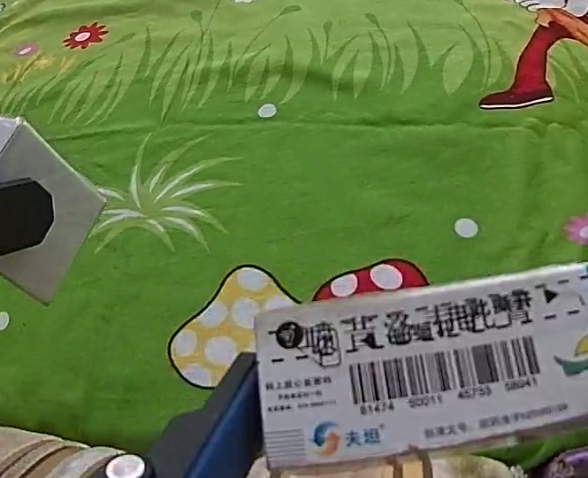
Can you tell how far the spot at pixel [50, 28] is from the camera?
about 39.1 centimetres
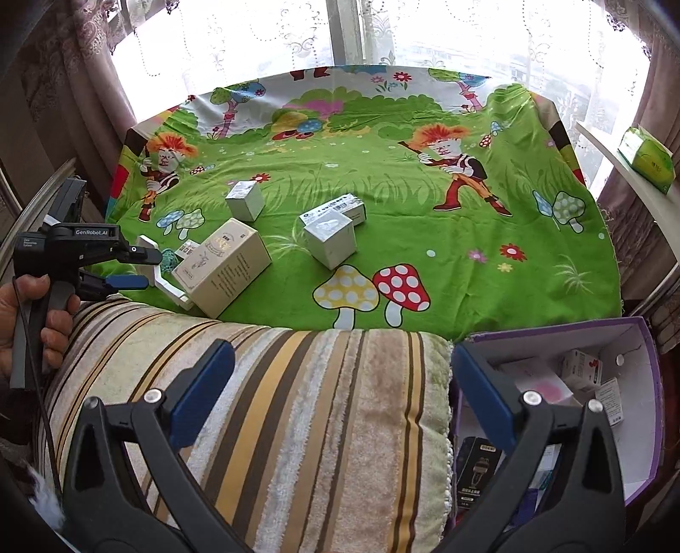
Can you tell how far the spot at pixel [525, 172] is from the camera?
about 31.8 centimetres
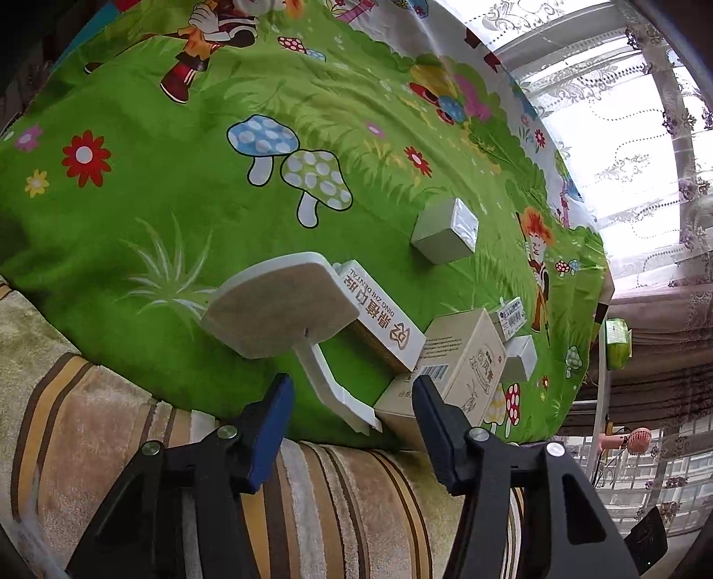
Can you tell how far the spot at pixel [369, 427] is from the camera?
about 16.0 centimetres
